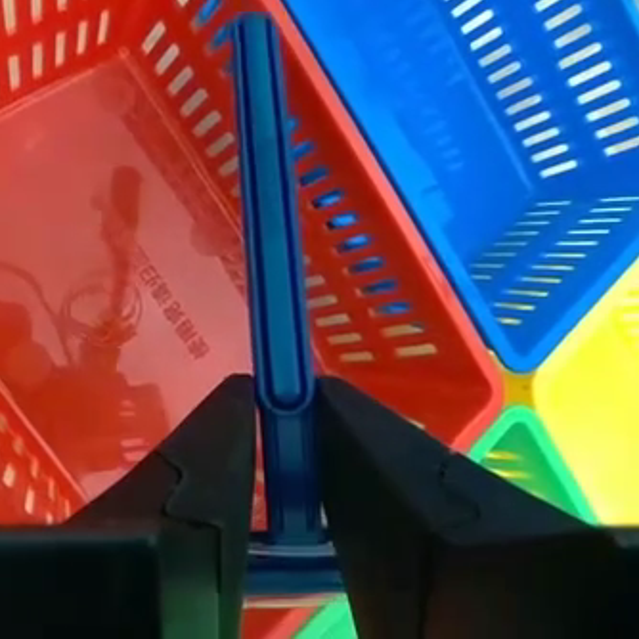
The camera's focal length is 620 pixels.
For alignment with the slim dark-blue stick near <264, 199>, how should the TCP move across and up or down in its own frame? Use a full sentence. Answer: The alignment correction needed for the slim dark-blue stick near <264, 199> in the gripper's frame is 0.4 centimeters to the left and 3.6 centimeters up.
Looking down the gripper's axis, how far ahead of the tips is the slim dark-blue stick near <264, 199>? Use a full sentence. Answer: Along where the gripper points, the separation between its tips and the slim dark-blue stick near <264, 199> is 0.7 centimeters.
